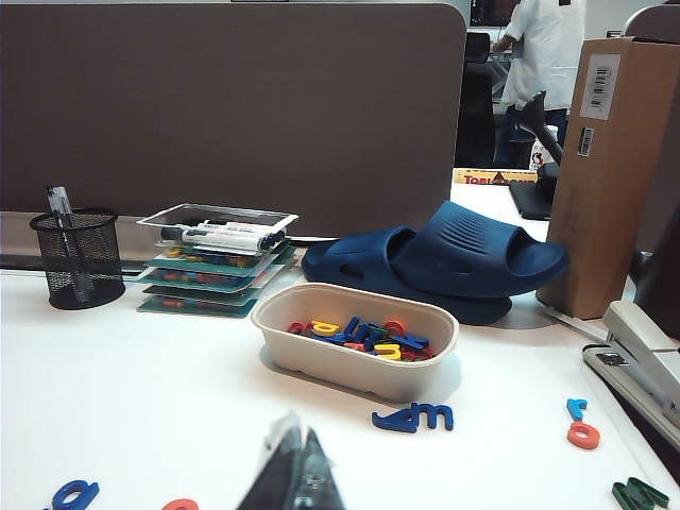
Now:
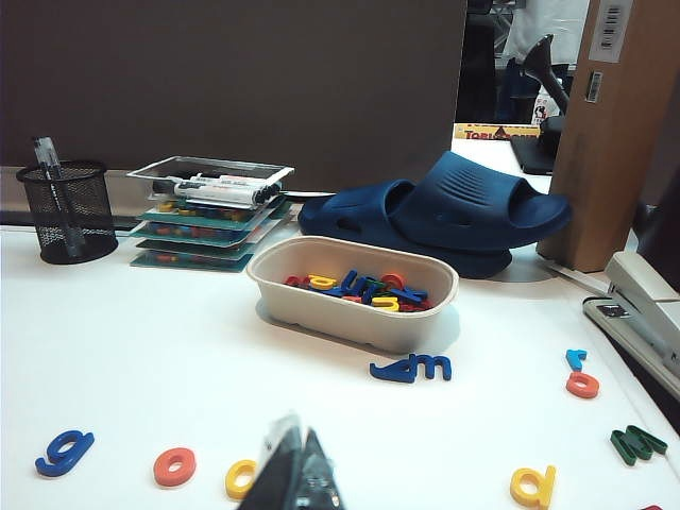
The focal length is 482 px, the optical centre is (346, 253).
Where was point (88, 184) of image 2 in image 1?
[99, 231]
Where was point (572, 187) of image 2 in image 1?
[568, 236]
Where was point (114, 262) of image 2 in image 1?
[121, 308]
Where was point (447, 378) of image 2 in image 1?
[449, 428]
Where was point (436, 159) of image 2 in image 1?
[435, 209]
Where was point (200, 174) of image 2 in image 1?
[207, 221]
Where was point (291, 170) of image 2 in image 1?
[296, 217]
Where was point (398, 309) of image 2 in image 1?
[400, 357]
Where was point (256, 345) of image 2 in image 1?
[259, 393]
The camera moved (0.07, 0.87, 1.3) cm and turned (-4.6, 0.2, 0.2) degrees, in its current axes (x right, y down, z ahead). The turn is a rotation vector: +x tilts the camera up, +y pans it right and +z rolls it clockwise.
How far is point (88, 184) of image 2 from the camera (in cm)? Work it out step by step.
In image 1: (99, 231)
Lens distortion: small
With the camera's turn undone = (99, 231) rotated by (4.6, -0.2, -0.2) degrees = (95, 193)
Disparity in y = 193 − 184 = 9 px, too small to triangulate
Estimated depth ≈ 54.4 cm
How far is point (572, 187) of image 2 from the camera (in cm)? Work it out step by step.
In image 1: (568, 236)
Lens distortion: small
With the camera's turn undone = (568, 236) rotated by (4.6, -0.2, -0.2) degrees = (567, 196)
Disparity in y = 196 − 187 = 9 px, too small to triangulate
Estimated depth ≈ 52.6 cm
